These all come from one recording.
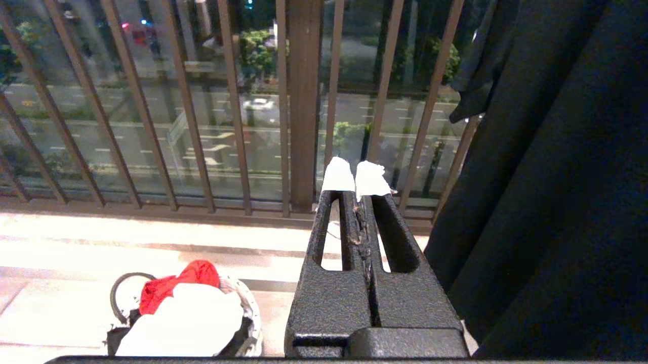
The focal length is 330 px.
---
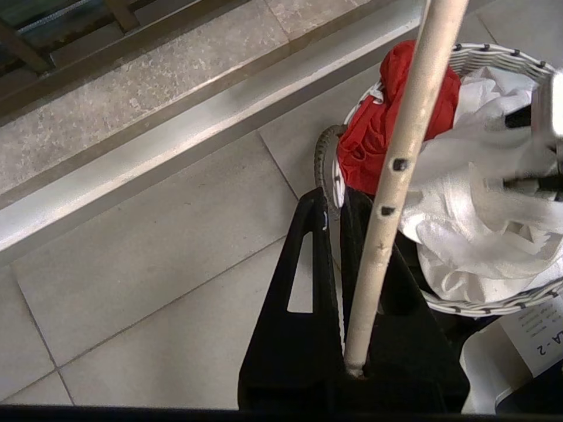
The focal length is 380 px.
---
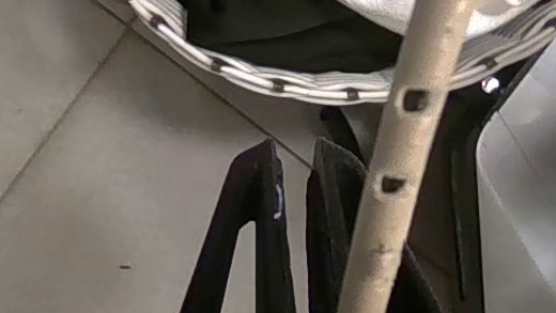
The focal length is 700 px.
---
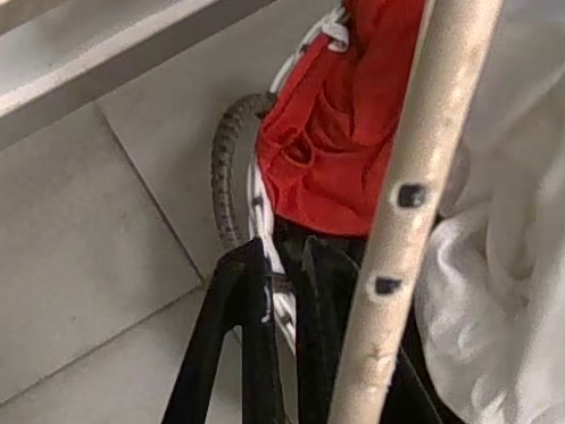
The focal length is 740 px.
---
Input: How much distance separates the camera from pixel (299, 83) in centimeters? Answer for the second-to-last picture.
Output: Depth: 40.7 cm.
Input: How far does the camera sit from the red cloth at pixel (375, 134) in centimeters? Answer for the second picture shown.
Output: Roughly 47.9 cm from the viewpoint.
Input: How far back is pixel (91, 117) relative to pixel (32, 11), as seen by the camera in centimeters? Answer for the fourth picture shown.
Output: I'd say 23.7 cm.
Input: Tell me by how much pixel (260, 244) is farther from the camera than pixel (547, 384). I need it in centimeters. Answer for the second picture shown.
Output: That's about 29.1 cm.
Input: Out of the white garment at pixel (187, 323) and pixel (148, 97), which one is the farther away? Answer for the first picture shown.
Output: My answer is pixel (148, 97).
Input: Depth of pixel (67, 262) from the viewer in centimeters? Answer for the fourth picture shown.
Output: 78.0 cm from the camera.
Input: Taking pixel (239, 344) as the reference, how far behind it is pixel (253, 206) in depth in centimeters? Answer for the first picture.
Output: Pixel (253, 206) is farther by 37.3 cm.
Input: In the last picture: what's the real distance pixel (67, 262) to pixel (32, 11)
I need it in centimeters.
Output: Close to 29.2 cm.
